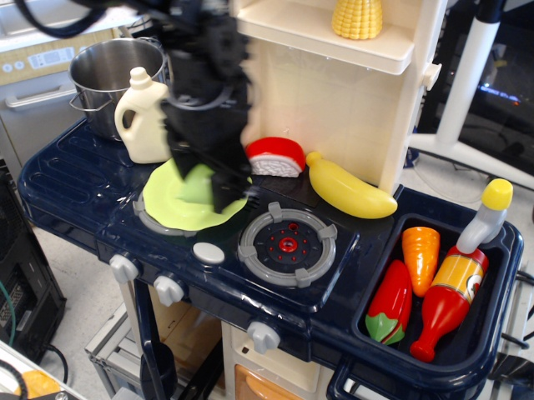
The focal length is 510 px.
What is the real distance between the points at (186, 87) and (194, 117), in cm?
2.3
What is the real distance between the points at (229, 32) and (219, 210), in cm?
15.1
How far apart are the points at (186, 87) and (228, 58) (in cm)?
3.5
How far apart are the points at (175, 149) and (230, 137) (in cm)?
5.3
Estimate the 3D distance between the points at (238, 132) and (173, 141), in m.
0.055
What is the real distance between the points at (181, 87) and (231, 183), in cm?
7.8
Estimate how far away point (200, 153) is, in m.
0.388
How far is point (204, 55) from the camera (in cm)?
30.3
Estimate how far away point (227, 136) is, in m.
0.369
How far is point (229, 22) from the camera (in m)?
0.293
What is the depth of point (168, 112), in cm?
38.6
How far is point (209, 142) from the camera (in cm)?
35.8
